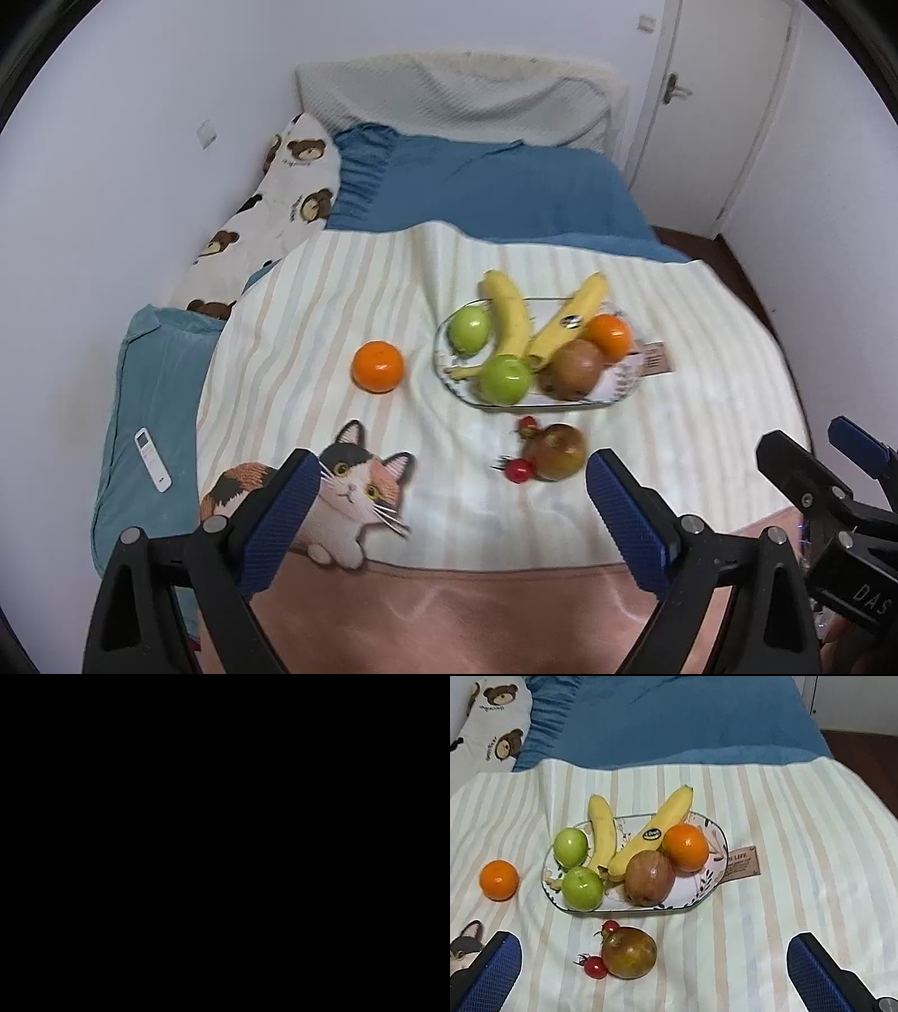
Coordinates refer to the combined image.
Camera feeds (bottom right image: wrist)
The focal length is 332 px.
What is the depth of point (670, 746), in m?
1.104
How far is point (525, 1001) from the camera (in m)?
0.355
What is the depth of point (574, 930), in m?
0.418
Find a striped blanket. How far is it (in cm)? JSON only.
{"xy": [816, 863], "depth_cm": 38.2}
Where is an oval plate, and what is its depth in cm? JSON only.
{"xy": [712, 834], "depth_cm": 45.4}
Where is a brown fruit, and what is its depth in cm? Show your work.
Location: (649, 877)
Edge pixels: (650, 850), (650, 907)
Size in the image = 907 - 850 = 57 px
Actual size ~ 6.8 cm
Depth = focal length * actual size / size in the image = 332 * 6.8 / 57 = 39.6 cm
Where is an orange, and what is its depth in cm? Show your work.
Location: (685, 848)
Edge pixels: (672, 827), (701, 868)
Size in the image = sqrt((701 - 672)**2 + (868 - 827)**2) = 50 px
Actual size ~ 6.5 cm
Depth = focal length * actual size / size in the image = 332 * 6.5 / 50 = 43.2 cm
